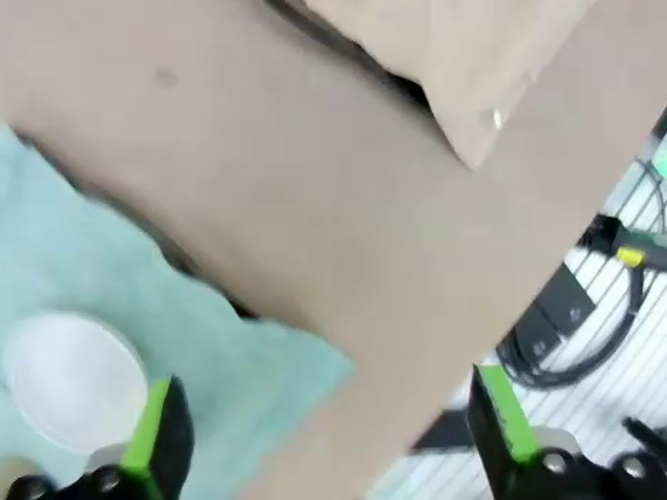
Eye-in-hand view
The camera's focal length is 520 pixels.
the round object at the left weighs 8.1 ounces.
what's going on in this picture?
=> a gripper with bright green fingertips is over a tan surface with a pale teal cloth-like sheet, a round white object and a beige sheet on it, and there's a black cable off to the right.
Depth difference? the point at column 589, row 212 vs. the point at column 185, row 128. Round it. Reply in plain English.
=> Around 6 centimetres deeper.
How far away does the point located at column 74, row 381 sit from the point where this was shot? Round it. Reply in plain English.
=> The point located at column 74, row 381 sits about 35 centimetres away.
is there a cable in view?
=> yes, there's a cable on the right side.
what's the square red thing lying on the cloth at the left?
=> it's round and white, not square and red.
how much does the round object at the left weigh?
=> it weighs 8.1 ounces.
